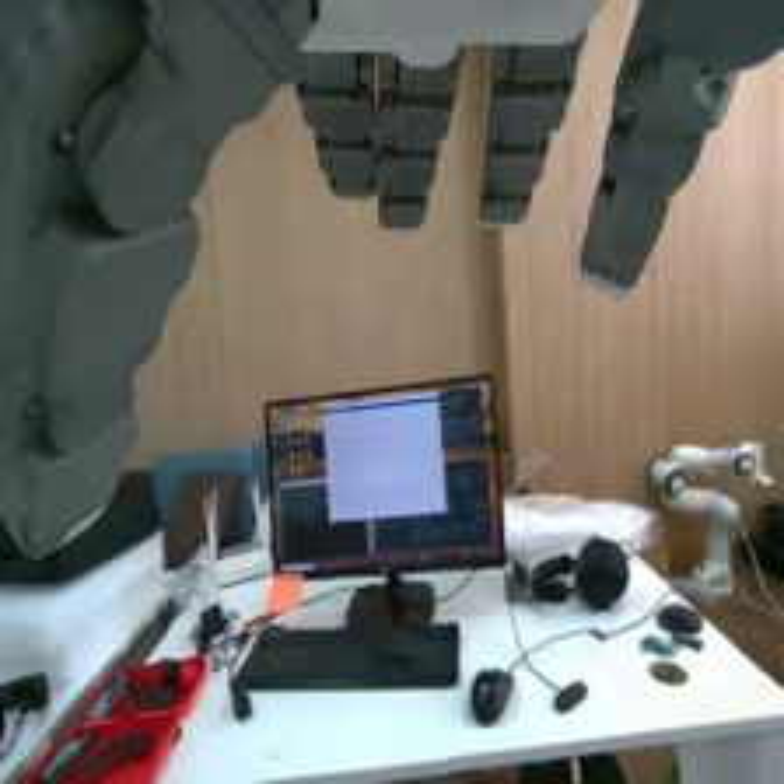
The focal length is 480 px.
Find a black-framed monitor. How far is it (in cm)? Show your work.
Pixel: (386, 474)
Endpoints: (270, 485), (497, 471)
Apparent size = √((497 - 270)² + (485 - 471)²) = 227 px
Real size ≈ 52.5 cm
Depth = focal length · real size / apparent size = 480 · 52.5 / 227 = 111.0 cm
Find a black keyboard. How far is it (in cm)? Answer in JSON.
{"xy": [351, 656], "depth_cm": 94.9}
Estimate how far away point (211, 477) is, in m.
2.409
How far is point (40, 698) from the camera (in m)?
0.921
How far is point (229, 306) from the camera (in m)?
2.695
